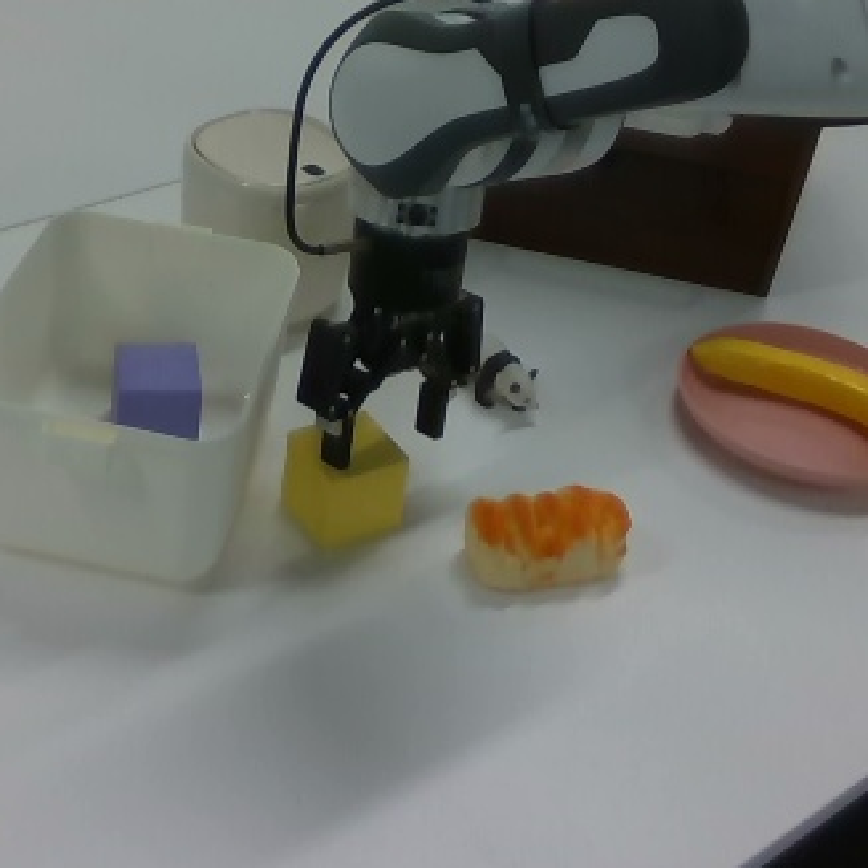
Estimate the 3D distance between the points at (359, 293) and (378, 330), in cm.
2.7
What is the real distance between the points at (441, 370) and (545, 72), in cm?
34.1
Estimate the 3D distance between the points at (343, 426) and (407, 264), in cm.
11.7
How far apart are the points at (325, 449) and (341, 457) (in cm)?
1.2
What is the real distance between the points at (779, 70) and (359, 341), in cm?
37.9
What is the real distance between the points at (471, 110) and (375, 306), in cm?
23.5
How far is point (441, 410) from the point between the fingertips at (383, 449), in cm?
5.0
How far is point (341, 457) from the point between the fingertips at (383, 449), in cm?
5.1
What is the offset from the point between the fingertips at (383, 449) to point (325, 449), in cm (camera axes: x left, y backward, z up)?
4.1, 3.8, 0.4
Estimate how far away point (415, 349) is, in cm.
106.7
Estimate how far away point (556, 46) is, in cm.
77.6
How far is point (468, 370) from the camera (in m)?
1.111
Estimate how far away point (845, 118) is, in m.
0.743
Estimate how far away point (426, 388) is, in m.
1.119
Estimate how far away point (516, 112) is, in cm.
79.9
